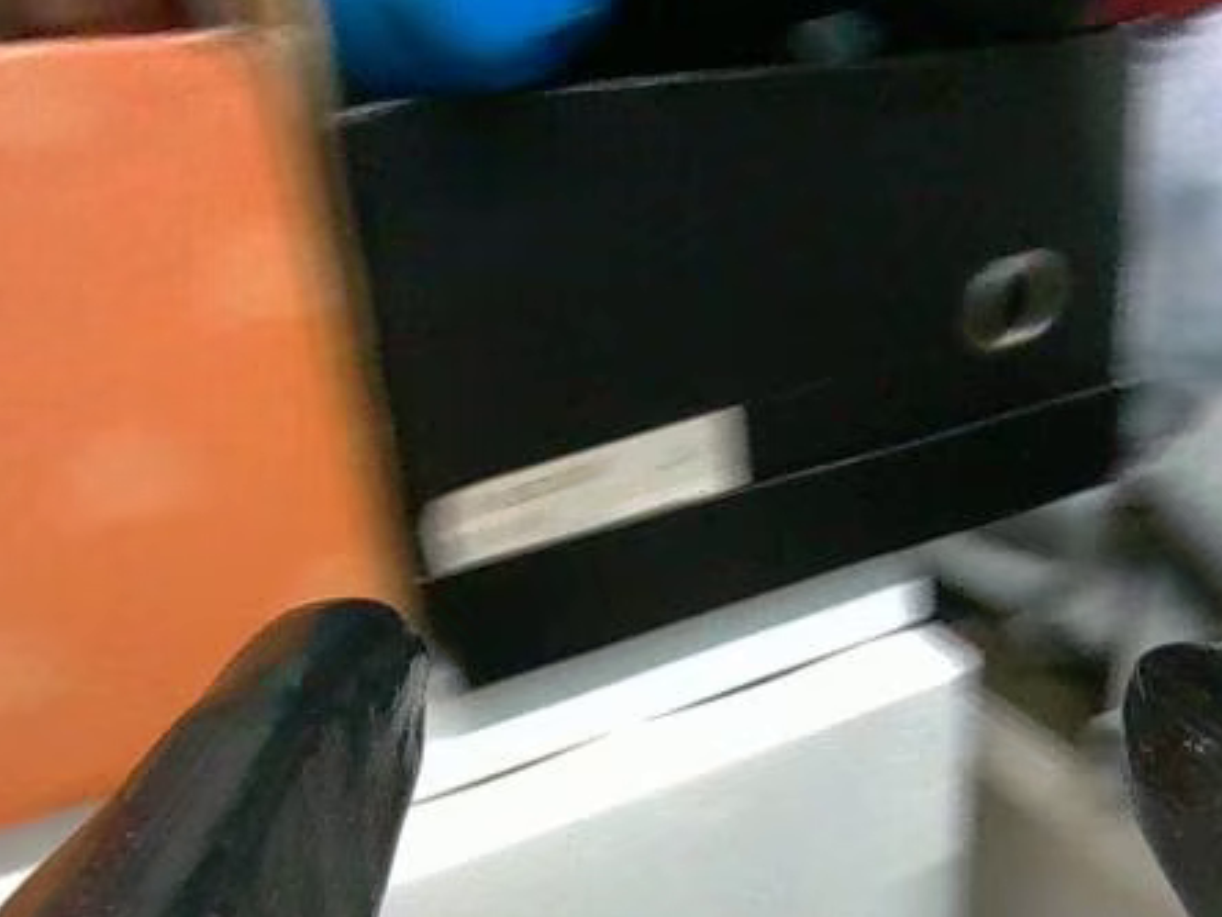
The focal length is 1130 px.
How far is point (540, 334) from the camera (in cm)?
23.1
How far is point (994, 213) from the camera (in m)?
0.268
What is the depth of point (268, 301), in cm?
20.7
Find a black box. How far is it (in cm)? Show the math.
Position in the image: (829, 282)
Edge pixels: (730, 74), (782, 581)
Size in the image = sqrt((782 - 730)^2 + (581 - 74)^2) = 510 px
Physical size: about 11.9 cm
Depth = focal length * physical size / size in the image = 1130 * 11.9 / 510 = 26.4 cm
